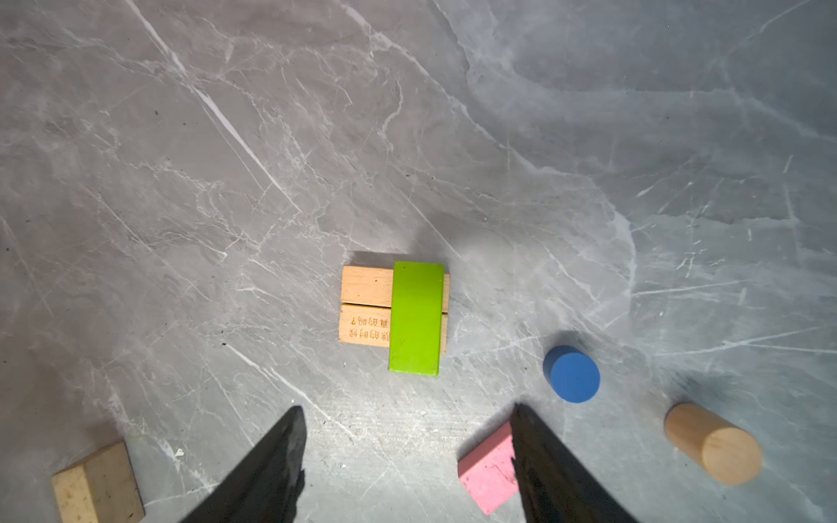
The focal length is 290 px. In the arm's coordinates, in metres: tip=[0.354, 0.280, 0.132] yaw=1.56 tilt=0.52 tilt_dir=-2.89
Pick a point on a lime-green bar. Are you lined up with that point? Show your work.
Lime-green bar: pixel (415, 317)
Going straight down, the gripper lands at: (426, 351)
Offset right in the image ≈ -0.006 m
Offset up in the image ≈ 0.019 m
Image right, in the arm's axes = (cos(yaw), sin(yaw)) = (cos(1.56), sin(1.56)) = (0.011, 1.000)
Image up, in the arm's axes = (-sin(yaw), cos(yaw)) = (-1.000, 0.011)
Move = offset right * image right + offset up * image up = -0.006 * (0.011, 1.000) + 0.019 * (-1.000, 0.011) = (-0.019, -0.006) m
Goal = tip + move = (0.354, 0.280) + (-0.019, -0.006) = (0.335, 0.274) m
Length of the move = sqrt((-0.019)^2 + (-0.006)^2) = 0.01992 m
Lined up (within 0.02 m)? 0.01992 < 0.02, so yes
